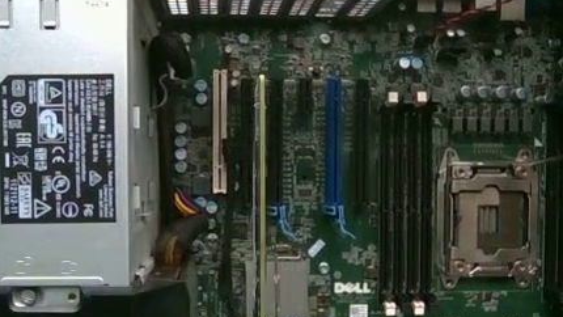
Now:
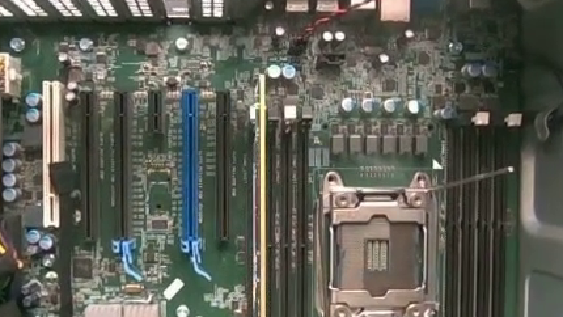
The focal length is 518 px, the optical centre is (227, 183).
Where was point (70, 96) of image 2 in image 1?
[234, 82]
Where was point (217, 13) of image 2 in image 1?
[362, 13]
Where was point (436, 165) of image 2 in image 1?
[537, 143]
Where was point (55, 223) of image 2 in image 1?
[223, 190]
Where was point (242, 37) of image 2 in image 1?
[375, 33]
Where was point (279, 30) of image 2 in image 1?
[410, 28]
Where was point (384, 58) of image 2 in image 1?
[498, 52]
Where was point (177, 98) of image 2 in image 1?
[320, 85]
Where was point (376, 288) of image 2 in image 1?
[488, 247]
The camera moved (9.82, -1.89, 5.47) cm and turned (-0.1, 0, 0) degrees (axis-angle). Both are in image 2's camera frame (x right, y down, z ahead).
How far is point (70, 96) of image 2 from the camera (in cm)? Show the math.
Match in image 1: (234, 82)
Lens distortion: small
Corrected for the turn = (234, 82) rotated by (0.1, 0, 0) degrees = (234, 81)
Disparity in x = 234 - 70 = 164 px
Pixels from centre = 234 - 227 = 7 px
Depth = (focal length * move right - pixels from centre * move ahead) / disparity = (518 * 9.82 - 7 * 5.47) / 164 = (5086.76 - 38.29) / 164 = 5048.47 / 164 = 30.8 cm
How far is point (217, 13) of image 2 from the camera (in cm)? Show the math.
Match in image 1: (362, 13)
Lens distortion: small
Corrected for the turn = (362, 13) rotated by (0.1, 0, 0) degrees = (362, 12)
Disparity in x = 362 - 217 = 145 px
Pixels from centre = 362 - 227 = 135 px
Depth = (focal length * move right - pixels from centre * move ahead) / disparity = (518 * 9.82 - 135 * 5.47) / 145 = (5086.76 - 738.45) / 145 = 4348.31 / 145 = 30.0 cm
